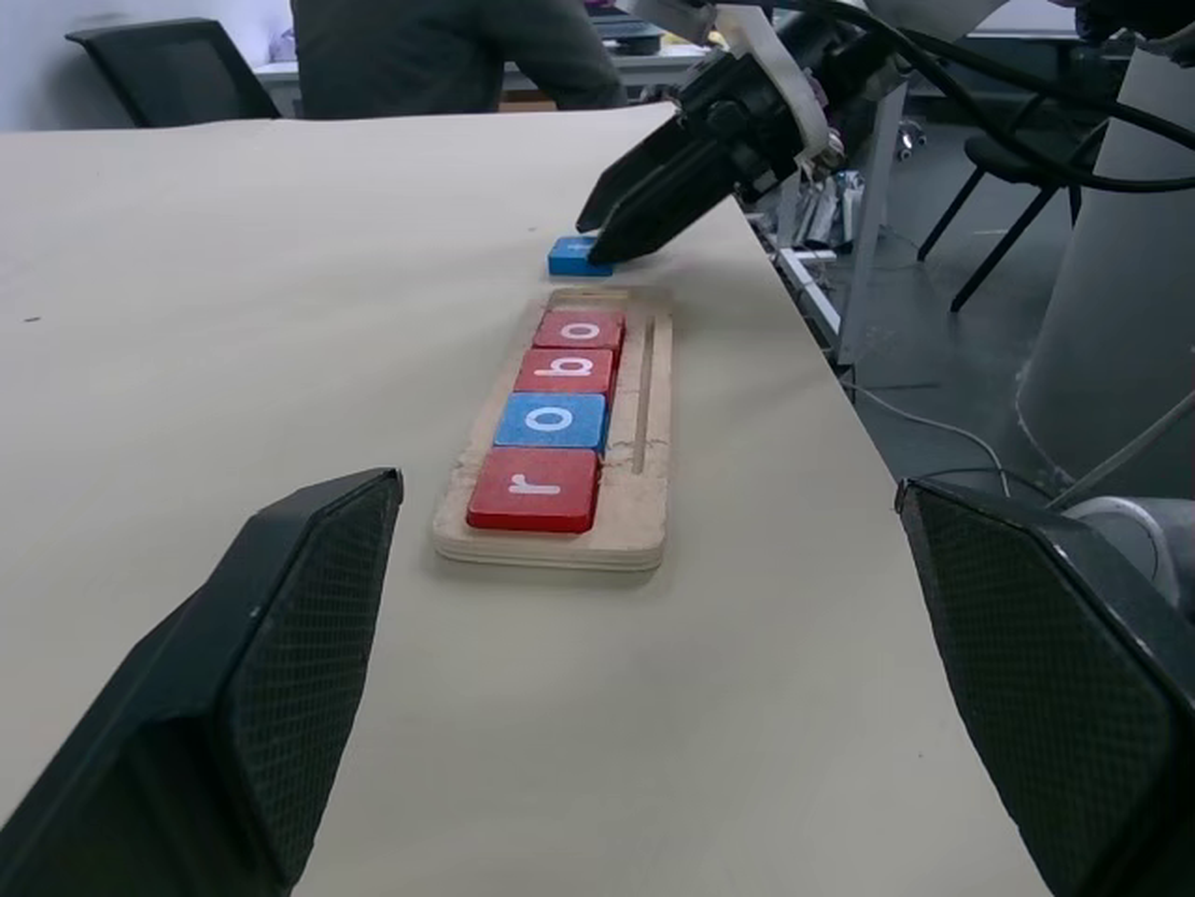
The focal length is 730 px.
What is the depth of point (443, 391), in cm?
25.5
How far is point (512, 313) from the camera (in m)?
0.31
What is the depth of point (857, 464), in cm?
21.4
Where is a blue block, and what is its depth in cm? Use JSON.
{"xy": [536, 419], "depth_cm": 21.6}
